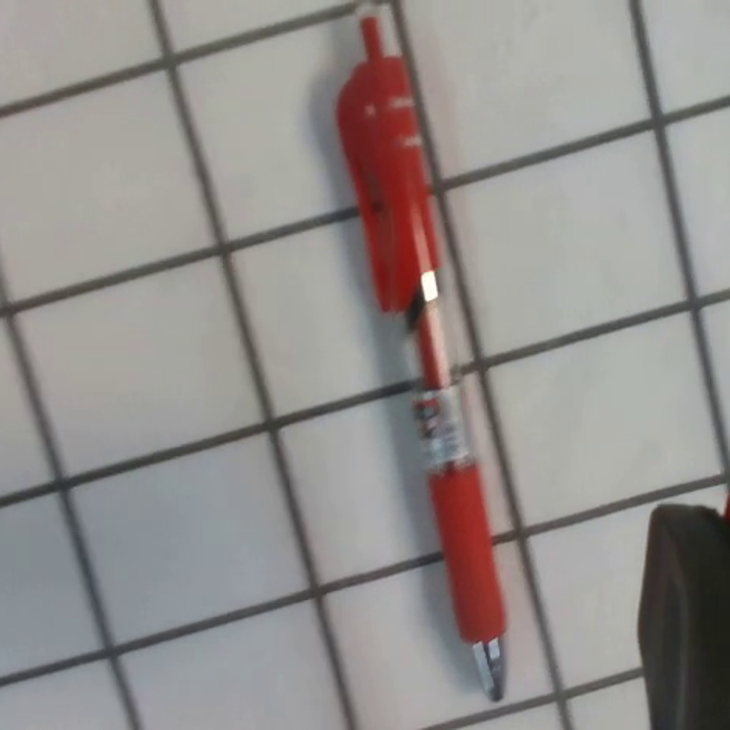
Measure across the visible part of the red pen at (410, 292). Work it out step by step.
Actual size ≈ 14.6 cm
Edge pixels: (366, 63), (489, 696)
Apparent size = √((489 − 366)² + (696 − 63)²) = 645 px
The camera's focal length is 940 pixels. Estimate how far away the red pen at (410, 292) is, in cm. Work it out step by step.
Distance from the camera = focal length × actual size / apparent size = 940 × 14.6 / 645 = 21.3 cm
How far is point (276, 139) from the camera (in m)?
0.214
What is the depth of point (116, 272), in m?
0.216
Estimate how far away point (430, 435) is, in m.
0.211
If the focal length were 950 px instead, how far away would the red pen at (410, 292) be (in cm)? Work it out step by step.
Distance from the camera = focal length × actual size / apparent size = 950 × 14.6 / 645 = 21.5 cm
